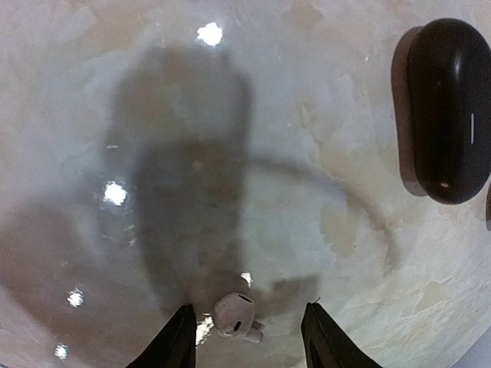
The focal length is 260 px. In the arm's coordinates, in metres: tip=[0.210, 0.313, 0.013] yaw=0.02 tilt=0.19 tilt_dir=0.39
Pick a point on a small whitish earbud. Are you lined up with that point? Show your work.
Small whitish earbud: pixel (234, 312)
Spot straight below the gripper: (250, 317)
Offset right in the picture ≈ -0.006 m
Offset up in the picture ≈ 0.010 m
Picture right, in the arm's axes = (cos(yaw), sin(yaw)) = (cos(0.02), sin(0.02)) = (1.000, 0.020)
Picture up, in the arm's axes = (-sin(yaw), cos(yaw)) = (-0.020, 1.000)
Move = offset right · picture right + offset up · picture up = -0.006 · (1.000, 0.020) + 0.010 · (-0.020, 1.000) = (-0.006, 0.010) m
Target = tip + move = (0.210, 0.313) + (-0.006, 0.010) = (0.204, 0.323) m
Length of the move = √((-0.006)² + 0.010²) = 0.012 m
Lined up (within 0.02 m)? 0.012 < 0.02, so yes
